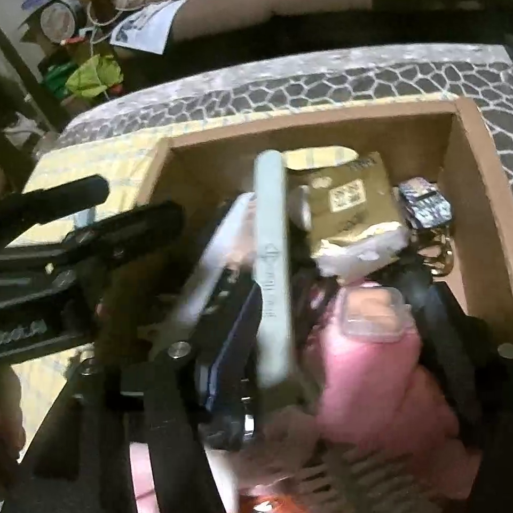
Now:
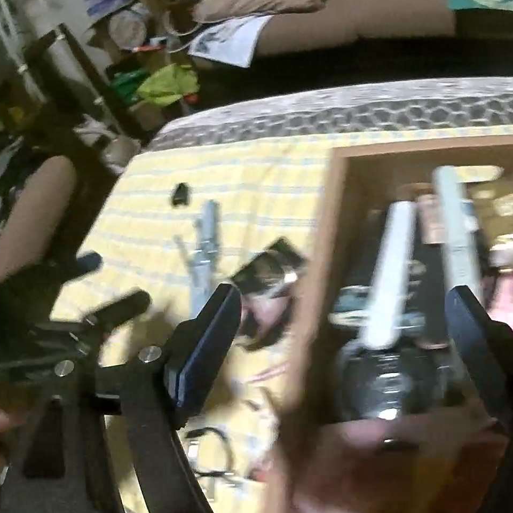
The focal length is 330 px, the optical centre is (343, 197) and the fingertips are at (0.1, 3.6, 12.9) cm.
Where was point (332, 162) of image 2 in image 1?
[157, 154]
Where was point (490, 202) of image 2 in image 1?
[326, 193]
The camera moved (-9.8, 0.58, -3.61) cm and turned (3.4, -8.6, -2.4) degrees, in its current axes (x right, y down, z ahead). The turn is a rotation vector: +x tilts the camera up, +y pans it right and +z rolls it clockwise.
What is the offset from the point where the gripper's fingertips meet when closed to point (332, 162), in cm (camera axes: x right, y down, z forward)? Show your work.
Match in image 1: (157, 154)
Lens distortion: too large to triangulate
Depth ≈ 28.1 cm
Right of the camera = (x − centre x) × depth / focal length = (332 − 343) × 28.1 / 330 = -0.9 cm
Down from the camera = (y − centre y) × depth / focal length = (162 − 197) × 28.1 / 330 = -3.0 cm
Offset = (right, down, depth) − fingertips = (-0.9, -3.0, 28.1) − (0.1, 3.6, 12.9) = (-1.0, -6.6, 15.2) cm
Would closing now pinch that exact spot? no
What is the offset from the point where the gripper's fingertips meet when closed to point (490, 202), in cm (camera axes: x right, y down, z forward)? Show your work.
Match in image 1: (326, 193)
Lens distortion: too large to triangulate
Depth ≈ 24.4 cm
Right of the camera ≈ 11.7 cm
Down from the camera ≈ 0.4 cm
Offset = (right, down, depth) − fingertips = (11.7, 0.4, 24.4) − (0.1, 3.6, 12.9) = (11.6, -3.2, 11.5) cm
Would closing now pinch that exact spot? no
